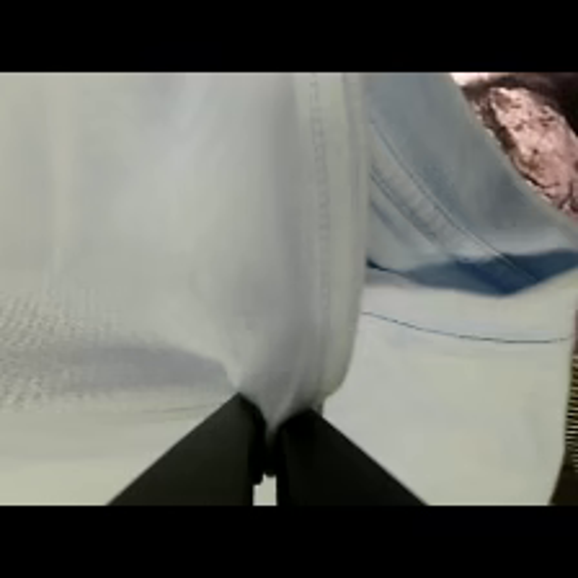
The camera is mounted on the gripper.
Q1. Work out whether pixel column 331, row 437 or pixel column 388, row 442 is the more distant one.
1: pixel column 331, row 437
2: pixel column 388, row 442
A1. 2

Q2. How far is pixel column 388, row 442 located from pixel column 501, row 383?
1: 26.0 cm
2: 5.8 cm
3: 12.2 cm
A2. 2

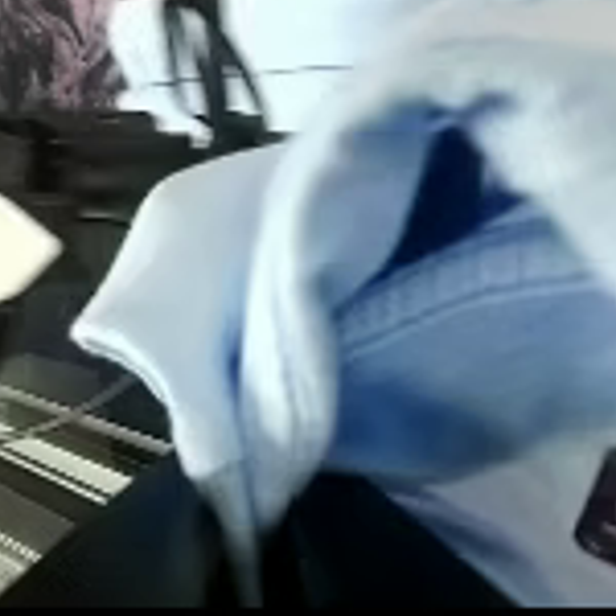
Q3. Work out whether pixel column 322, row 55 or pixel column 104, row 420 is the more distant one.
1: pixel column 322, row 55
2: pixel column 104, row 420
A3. 2

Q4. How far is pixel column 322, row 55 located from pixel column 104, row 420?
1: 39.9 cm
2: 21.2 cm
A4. 1

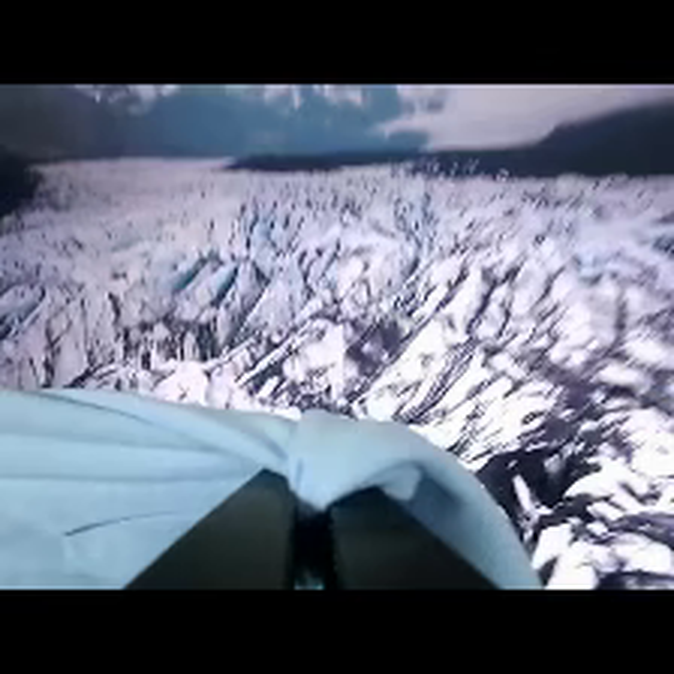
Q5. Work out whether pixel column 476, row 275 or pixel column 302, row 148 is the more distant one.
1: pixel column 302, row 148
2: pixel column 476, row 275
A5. 1

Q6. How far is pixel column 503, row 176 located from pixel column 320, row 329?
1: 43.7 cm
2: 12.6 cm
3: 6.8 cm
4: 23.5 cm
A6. 4

